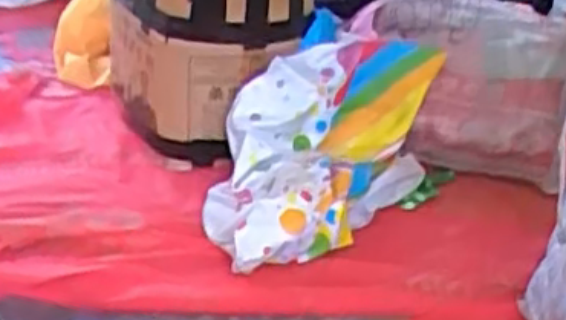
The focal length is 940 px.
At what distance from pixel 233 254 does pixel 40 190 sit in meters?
0.490

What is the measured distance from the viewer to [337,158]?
5.774ft

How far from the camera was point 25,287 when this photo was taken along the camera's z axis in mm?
1587

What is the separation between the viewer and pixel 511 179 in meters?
1.804

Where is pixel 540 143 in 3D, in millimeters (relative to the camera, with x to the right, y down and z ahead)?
(480, -31, 1726)

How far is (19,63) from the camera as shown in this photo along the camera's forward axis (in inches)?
98.25

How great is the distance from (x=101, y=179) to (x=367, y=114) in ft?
1.806

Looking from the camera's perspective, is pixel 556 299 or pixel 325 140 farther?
pixel 325 140

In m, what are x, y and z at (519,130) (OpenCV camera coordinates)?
(0.446, -0.055, 1.751)

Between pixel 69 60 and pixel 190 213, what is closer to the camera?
pixel 190 213

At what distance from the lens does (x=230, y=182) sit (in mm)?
1741

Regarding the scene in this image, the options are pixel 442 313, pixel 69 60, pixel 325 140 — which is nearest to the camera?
pixel 442 313

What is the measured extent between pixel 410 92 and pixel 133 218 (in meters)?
0.584

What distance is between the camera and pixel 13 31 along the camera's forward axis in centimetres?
259.0

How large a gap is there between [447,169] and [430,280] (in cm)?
40.0

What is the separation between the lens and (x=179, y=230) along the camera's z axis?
5.338 feet

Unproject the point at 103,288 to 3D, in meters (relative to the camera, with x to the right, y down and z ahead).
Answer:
(-0.298, 0.214, 1.590)

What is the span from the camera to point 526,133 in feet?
5.753

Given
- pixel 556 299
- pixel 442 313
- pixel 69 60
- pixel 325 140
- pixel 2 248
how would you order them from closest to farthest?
pixel 556 299 < pixel 442 313 < pixel 2 248 < pixel 325 140 < pixel 69 60

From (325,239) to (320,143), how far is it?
13.86 inches

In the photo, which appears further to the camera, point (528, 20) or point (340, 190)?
point (528, 20)

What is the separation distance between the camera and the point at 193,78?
188.2 cm

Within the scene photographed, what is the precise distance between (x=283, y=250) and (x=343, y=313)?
0.437ft
